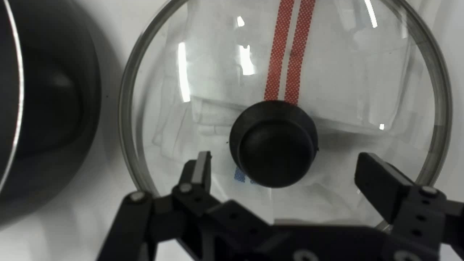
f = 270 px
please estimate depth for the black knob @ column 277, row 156 About 18.4 cm.
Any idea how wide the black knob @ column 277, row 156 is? About 6.3 cm.
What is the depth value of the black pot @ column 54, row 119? About 16.9 cm.
